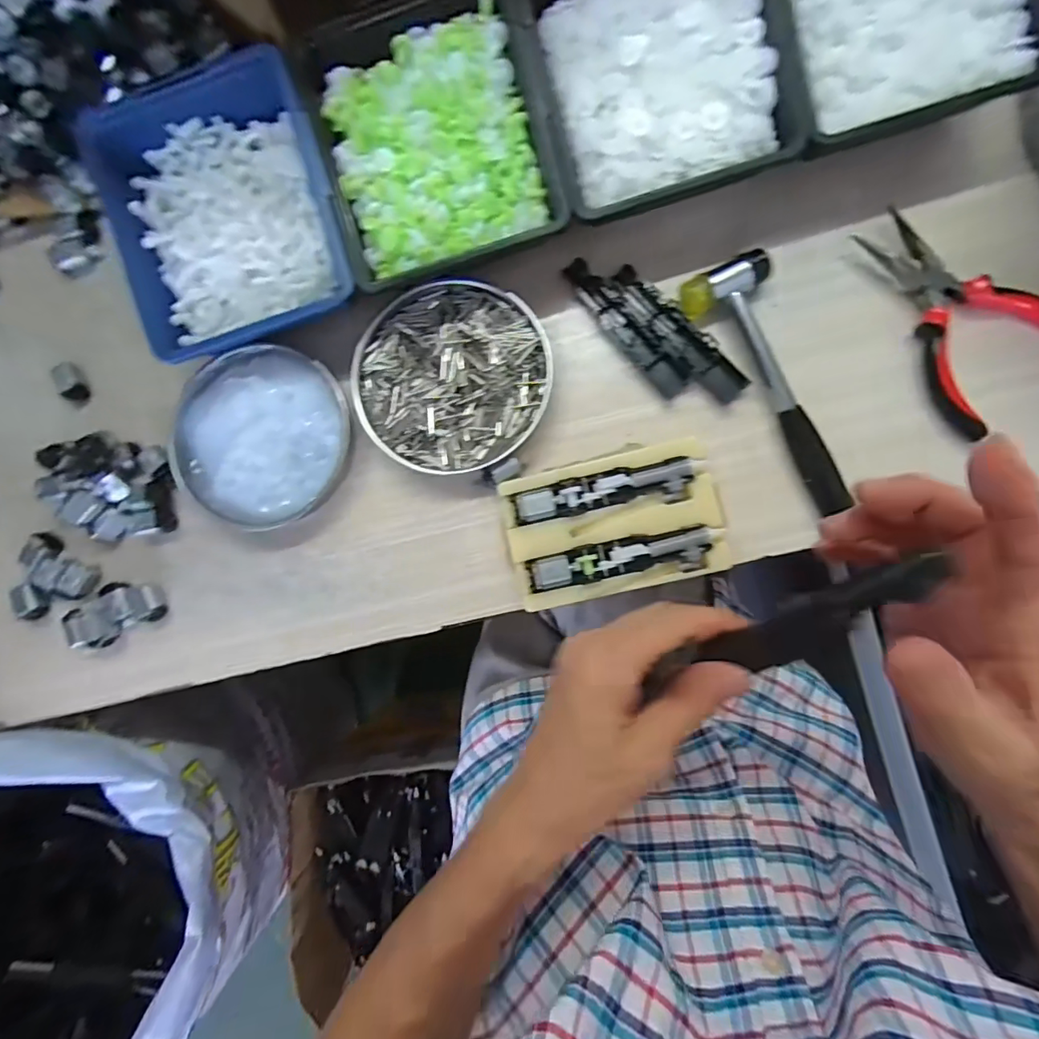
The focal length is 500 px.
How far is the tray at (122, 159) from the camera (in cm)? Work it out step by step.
Edge pixels: (172, 79), (265, 336)
Real size ≈ 18.6 cm
Apparent size = √((265 - 172)² + (336 - 79)²) = 273 px
Distance = focal length · real size / apparent size = 500 · 18.6 / 273 = 34.1 cm
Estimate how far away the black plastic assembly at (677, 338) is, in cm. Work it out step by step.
Edge pixels: (621, 267), (737, 397)
Real size ≈ 12.2 cm
Apparent size = √((737 - 621)² + (397 - 267)²) = 174 px
Distance = focal length · real size / apparent size = 500 · 12.2 / 174 = 35.1 cm
